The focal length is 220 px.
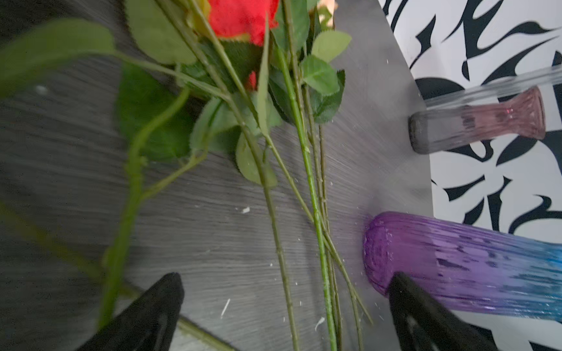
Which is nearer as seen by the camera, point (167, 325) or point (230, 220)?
point (167, 325)

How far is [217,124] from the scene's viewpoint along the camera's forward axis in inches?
4.92

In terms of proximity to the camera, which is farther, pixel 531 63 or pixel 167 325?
pixel 531 63

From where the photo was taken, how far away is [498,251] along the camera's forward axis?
21.9 cm

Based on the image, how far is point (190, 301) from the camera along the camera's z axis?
127 mm

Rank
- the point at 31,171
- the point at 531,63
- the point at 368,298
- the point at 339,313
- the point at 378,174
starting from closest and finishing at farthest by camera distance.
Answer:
the point at 31,171, the point at 339,313, the point at 368,298, the point at 378,174, the point at 531,63

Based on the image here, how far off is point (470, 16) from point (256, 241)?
686mm

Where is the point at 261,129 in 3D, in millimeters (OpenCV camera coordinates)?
(-11, -25, 121)

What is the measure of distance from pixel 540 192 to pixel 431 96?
389 mm

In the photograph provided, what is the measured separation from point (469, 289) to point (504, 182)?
60.6 centimetres

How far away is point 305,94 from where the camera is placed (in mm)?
181

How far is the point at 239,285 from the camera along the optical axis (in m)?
0.151

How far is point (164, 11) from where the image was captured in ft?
0.317

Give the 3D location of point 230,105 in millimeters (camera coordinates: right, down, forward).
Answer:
(-28, -36, 117)

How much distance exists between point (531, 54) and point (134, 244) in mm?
929

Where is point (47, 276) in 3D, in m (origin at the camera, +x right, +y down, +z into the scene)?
(-0.091, 0.037, 0.088)

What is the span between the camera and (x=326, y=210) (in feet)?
0.760

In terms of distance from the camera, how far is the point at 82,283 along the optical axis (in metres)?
0.095

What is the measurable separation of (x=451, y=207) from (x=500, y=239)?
1.851ft

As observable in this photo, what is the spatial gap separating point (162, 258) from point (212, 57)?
0.334 ft

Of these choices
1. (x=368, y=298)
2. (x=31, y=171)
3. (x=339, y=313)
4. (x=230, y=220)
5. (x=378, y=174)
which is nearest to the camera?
(x=31, y=171)

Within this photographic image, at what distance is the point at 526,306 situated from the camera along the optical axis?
21.0 cm

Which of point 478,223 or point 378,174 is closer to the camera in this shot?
point 378,174
